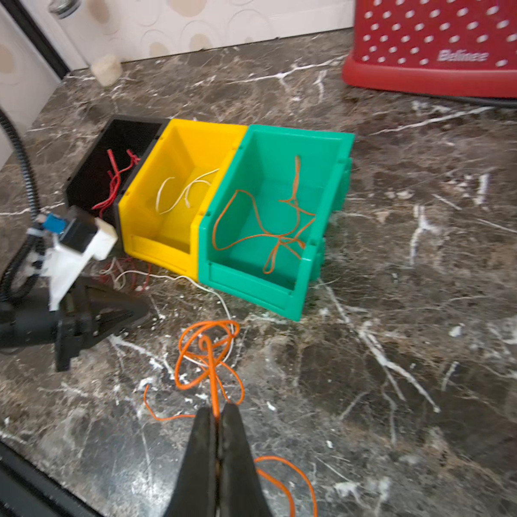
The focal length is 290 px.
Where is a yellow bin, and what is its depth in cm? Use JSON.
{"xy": [182, 171], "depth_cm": 43.8}
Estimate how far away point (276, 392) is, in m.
0.289
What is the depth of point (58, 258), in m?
0.277
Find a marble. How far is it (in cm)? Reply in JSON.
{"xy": [441, 392], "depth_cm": 24.8}
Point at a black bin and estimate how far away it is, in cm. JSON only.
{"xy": [134, 133], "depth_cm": 45.9}
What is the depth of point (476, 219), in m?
0.297
